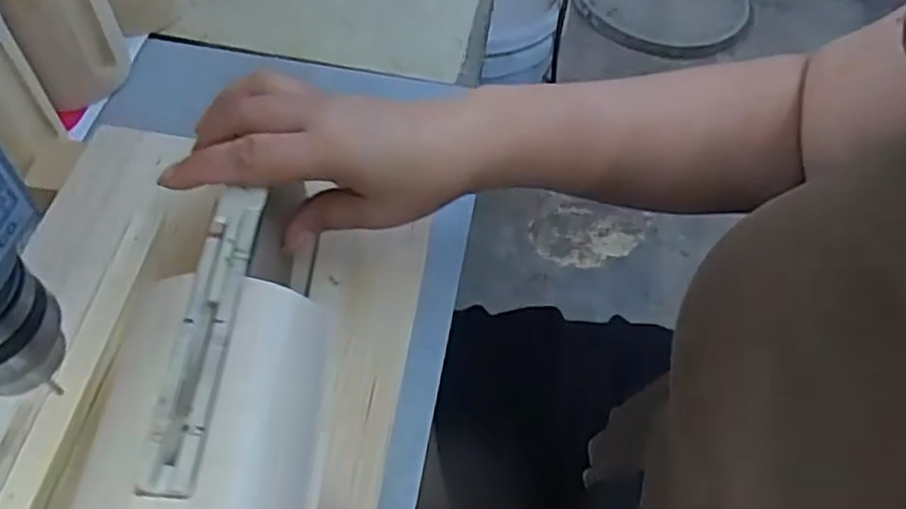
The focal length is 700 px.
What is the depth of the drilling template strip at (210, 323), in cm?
26.0
